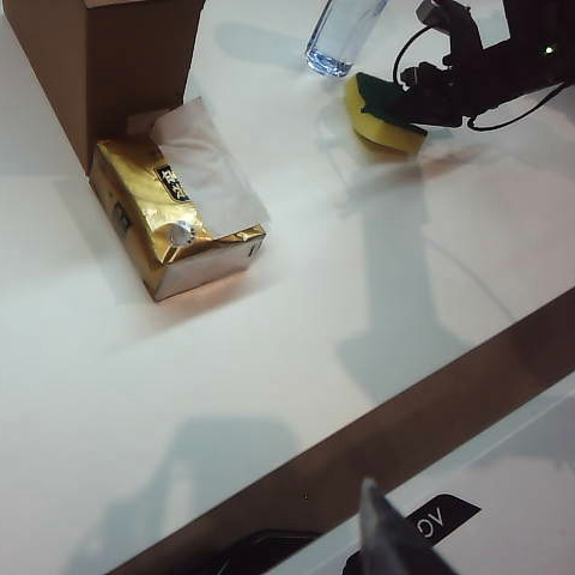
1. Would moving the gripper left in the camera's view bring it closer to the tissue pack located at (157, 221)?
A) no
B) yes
B) yes
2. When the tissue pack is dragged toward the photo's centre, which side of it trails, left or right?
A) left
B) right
A) left
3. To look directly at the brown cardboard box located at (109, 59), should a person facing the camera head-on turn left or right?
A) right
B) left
A) right
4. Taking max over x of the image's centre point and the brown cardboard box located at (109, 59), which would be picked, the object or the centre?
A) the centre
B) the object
A) the centre
